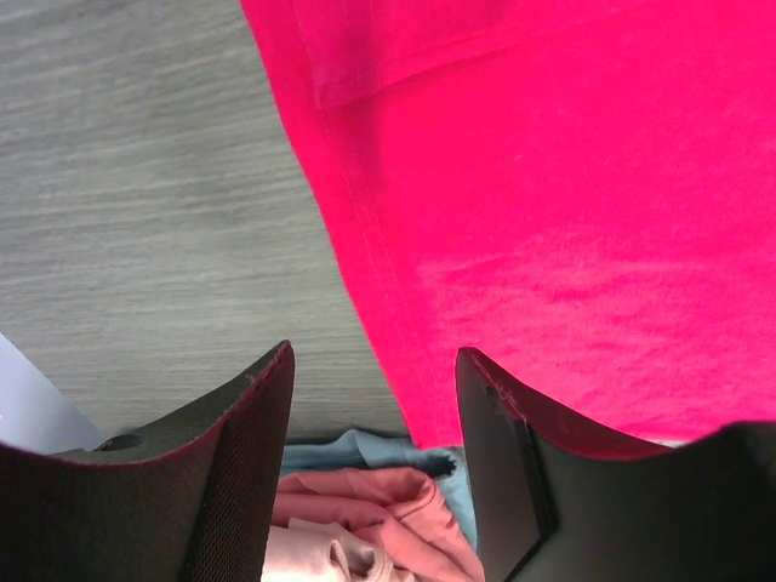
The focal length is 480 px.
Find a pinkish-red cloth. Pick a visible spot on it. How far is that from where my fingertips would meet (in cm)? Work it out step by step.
Where the fingertips would meet: at (378, 352), depth ≈ 14.9 cm
Pinkish-red cloth: at (392, 508), depth ≈ 25.5 cm
Forward = object depth − fingertip depth = 25.5 − 14.9 = 10.6 cm
Right of the fingertips ≈ 0.5 cm
Down from the fingertips ≈ 9.7 cm
Distance = √(forward² + right² + down²) = √(10.6² + 0.5² + 9.7²) = 14.4 cm
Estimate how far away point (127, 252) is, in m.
0.206
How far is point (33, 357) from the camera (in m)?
0.266
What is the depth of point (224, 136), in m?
0.165
